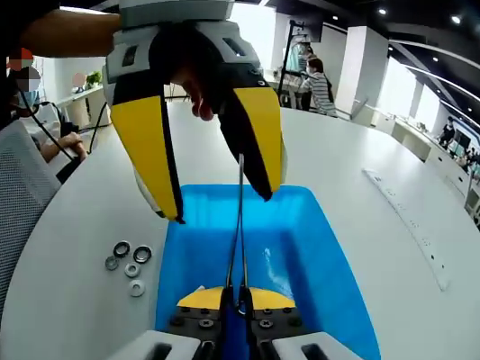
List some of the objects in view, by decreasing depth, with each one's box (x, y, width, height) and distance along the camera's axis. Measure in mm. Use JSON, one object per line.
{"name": "white cabinet", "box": [376, 114, 19, 21], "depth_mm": 2151}
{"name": "metal ring", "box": [132, 246, 20, 18], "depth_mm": 159}
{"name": "metal ring", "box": [113, 240, 18, 18], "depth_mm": 158}
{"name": "metal ring", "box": [104, 256, 15, 15], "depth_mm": 145}
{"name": "metal ring", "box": [124, 263, 16, 15], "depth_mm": 145}
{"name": "metal ring", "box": [129, 280, 16, 17], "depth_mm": 134}

